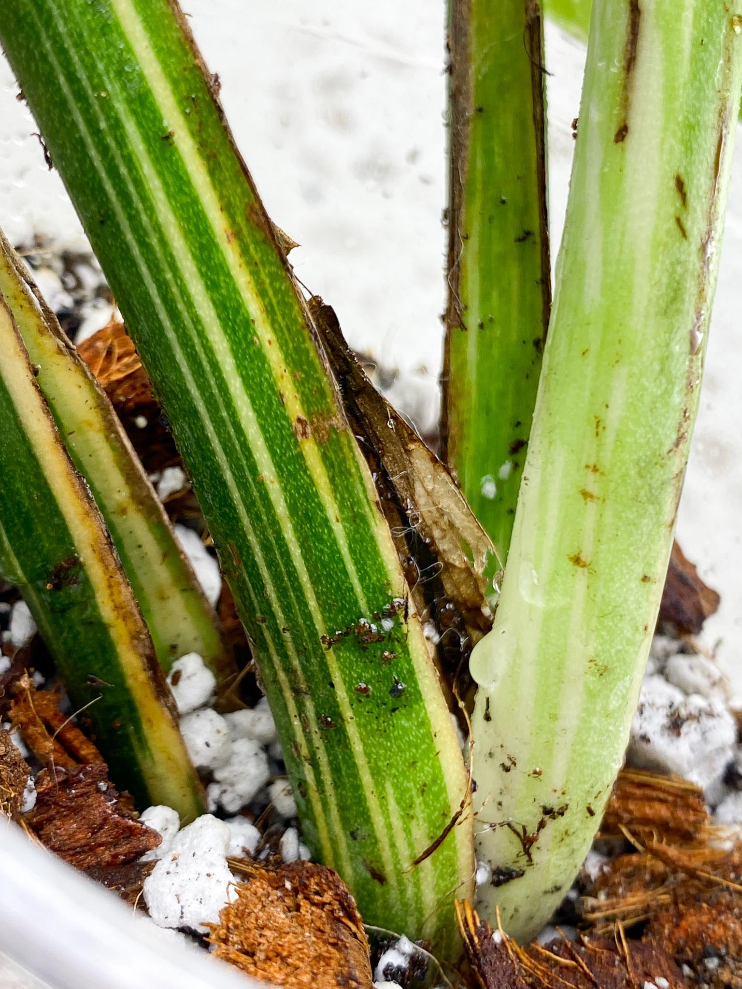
- The white perlite @ 192,877 — depth?
a: 0.097 m
b: 0.141 m
c: 0.066 m
- a: 0.097 m
- If you stretched a string from the white perlite @ 192,877 straight to the coconut coir chunk @ 87,819, how long would it be?
- 0.010 m
- What's the range from the camera to the coconut coir chunk @ 87,819?
a: 0.098 m
b: 0.215 m
- a: 0.098 m
- So which is further, the spot at 258,749 or the spot at 674,296?
a: the spot at 258,749
b: the spot at 674,296
- a: the spot at 258,749
- Work out how far the spot at 512,832 is from the camera's viewpoint.
a: 0.102 m
b: 0.155 m
- a: 0.102 m
- Depth to the spot at 107,478, please.
a: 0.042 m
b: 0.166 m
c: 0.067 m
d: 0.105 m
- d: 0.105 m
- Estimate the real-world distance between the spot at 107,478 and the spot at 512,832.
a: 0.047 m
b: 0.026 m
- a: 0.047 m
